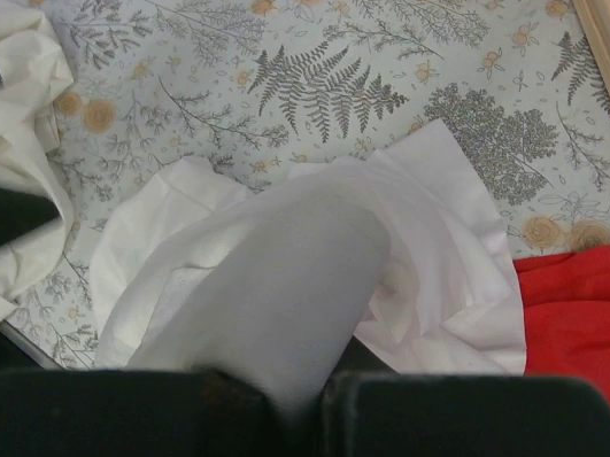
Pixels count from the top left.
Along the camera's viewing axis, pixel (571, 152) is 39.7 cm out.
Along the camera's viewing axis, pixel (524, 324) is 36.1 cm out.
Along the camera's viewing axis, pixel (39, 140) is 48.8 cm out.
